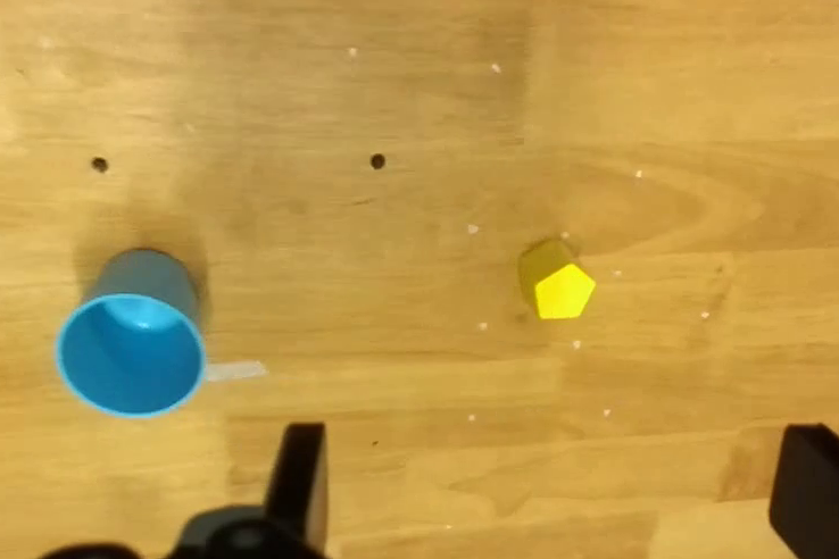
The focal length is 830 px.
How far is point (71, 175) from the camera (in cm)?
48.7
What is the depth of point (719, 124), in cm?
53.3
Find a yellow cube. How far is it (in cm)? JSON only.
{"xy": [559, 283], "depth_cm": 53.9}
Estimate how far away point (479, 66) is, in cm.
49.0
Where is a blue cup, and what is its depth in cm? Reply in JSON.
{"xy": [133, 332], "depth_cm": 52.9}
